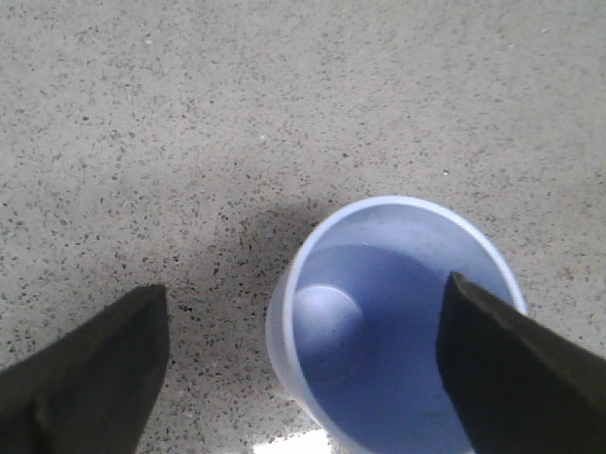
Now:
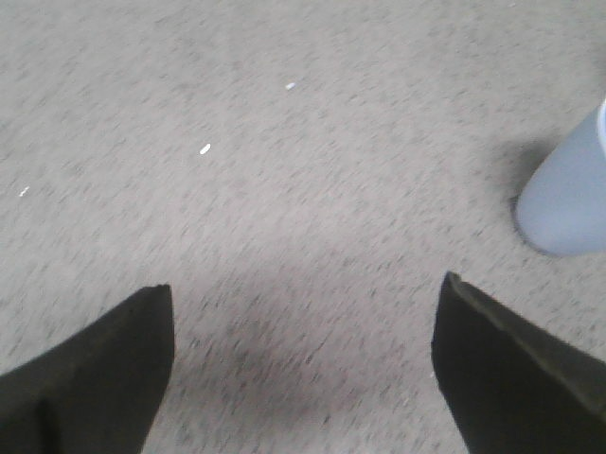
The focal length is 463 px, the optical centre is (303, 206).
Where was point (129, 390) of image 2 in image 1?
on the gripper
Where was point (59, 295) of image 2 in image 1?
out of view
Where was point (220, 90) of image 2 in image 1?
[162, 143]
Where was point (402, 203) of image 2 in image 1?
hidden
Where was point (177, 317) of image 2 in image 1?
out of view
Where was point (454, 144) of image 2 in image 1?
hidden
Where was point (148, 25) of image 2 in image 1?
[61, 37]
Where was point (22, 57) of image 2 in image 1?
out of view
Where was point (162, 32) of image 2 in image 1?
[82, 50]
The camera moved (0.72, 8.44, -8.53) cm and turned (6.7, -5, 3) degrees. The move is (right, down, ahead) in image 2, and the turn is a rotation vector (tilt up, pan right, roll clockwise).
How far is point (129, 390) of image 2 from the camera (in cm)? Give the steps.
Match in image 1: it moves with the camera, so can't triangulate
Depth ≈ 9.0 cm
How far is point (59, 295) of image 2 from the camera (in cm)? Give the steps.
Match in image 1: out of view, so can't triangulate
Depth ≈ 26.7 cm
